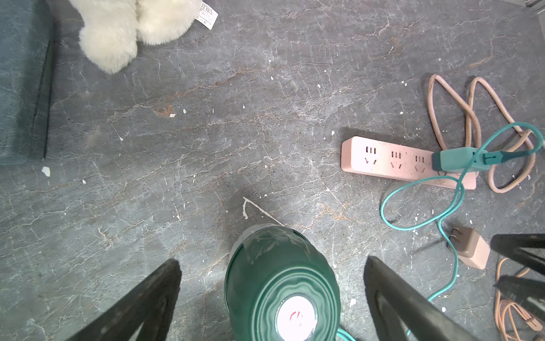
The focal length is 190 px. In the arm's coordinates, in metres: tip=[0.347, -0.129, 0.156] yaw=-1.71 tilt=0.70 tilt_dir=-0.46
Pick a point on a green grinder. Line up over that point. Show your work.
Green grinder: at (280, 280)
Where the gripper would land: (254, 248)
Error right in the picture ≈ 0.013 m
Error up in the picture ≈ -0.014 m
Picture right, in the arm's axes = (cos(yaw), sin(yaw)) = (cos(-1.71), sin(-1.71)) = (-0.139, -0.990)
Picture up, in the arm's axes = (-sin(yaw), cos(yaw)) = (0.990, -0.139)
Move = error right * picture right + error up * picture up = 0.013 * (-0.139, -0.990) + (-0.014) * (0.990, -0.139) = (-0.016, -0.011) m
Goal = tip + move = (0.347, -0.129) + (-0.016, -0.011) = (0.331, -0.140) m
Length of the move = sqrt((-0.016)^2 + (-0.011)^2) = 0.019 m
Lined up before the move (within 0.02 m)? 0.019 < 0.02, so yes
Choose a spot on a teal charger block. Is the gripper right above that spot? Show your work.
Teal charger block: at (454, 159)
Where the gripper would land: (254, 248)
Error right in the picture ≈ 0.275 m
Error up in the picture ≈ 0.083 m
Picture right, in the arm's axes = (cos(yaw), sin(yaw)) = (cos(-1.71), sin(-1.71)) = (-0.139, -0.990)
Picture up, in the arm's axes = (-sin(yaw), cos(yaw)) = (0.990, -0.139)
Move = error right * picture right + error up * picture up = 0.275 * (-0.139, -0.990) + 0.083 * (0.990, -0.139) = (0.044, -0.284) m
Goal = tip + move = (0.347, -0.129) + (0.044, -0.284) = (0.391, -0.413) m
Length of the move = sqrt(0.044^2 + (-0.284)^2) = 0.287 m
Lined up (within 0.02 m)? 0.287 >= 0.02, so no
